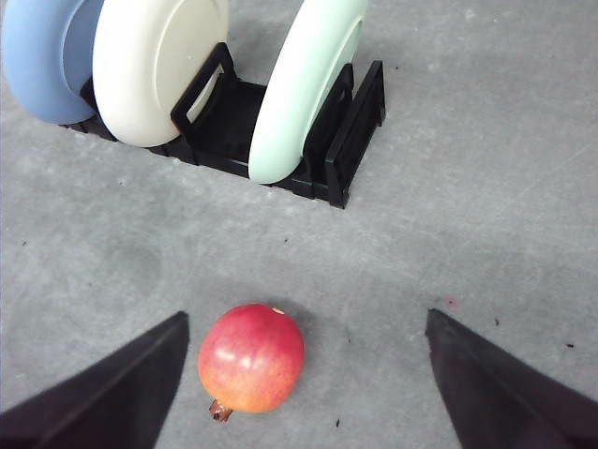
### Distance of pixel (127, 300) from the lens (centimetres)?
41.8 cm.

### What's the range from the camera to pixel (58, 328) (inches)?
16.5 in.

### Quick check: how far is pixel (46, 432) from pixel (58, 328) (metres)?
0.406 m.

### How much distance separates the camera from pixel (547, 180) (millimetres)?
387 mm.

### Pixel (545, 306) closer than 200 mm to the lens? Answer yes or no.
No.

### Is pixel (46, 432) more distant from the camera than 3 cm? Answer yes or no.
Yes.

